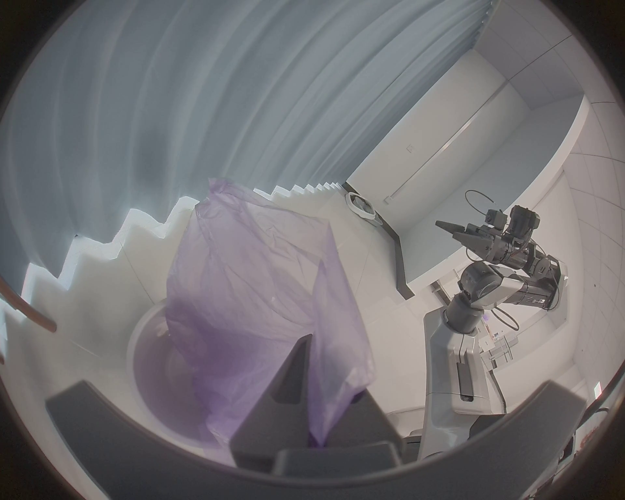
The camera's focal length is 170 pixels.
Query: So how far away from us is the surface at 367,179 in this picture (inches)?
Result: 78.8in
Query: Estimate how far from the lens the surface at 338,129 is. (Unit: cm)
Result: 90.3cm
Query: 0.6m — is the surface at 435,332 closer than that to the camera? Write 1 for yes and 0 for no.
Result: 1
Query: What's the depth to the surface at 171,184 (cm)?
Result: 36.7cm
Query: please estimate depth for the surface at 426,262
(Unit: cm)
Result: 118.3cm
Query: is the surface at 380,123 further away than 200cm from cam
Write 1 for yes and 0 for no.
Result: 0
